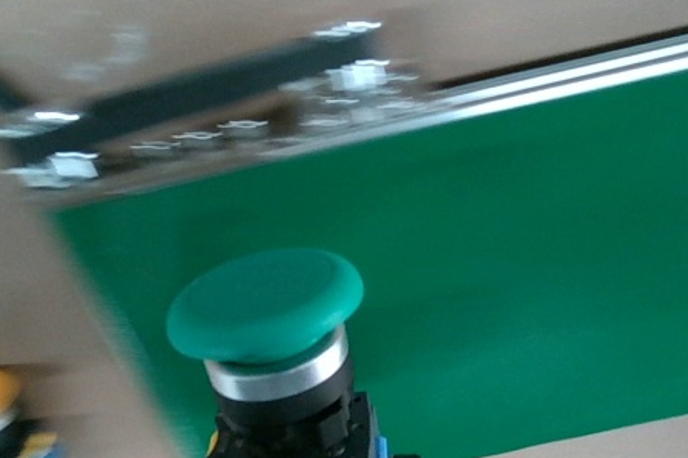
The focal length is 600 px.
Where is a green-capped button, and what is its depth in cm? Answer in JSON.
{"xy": [264, 306], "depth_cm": 11.6}
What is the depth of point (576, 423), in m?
0.246
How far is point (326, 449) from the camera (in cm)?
12.1
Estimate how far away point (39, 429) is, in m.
0.316
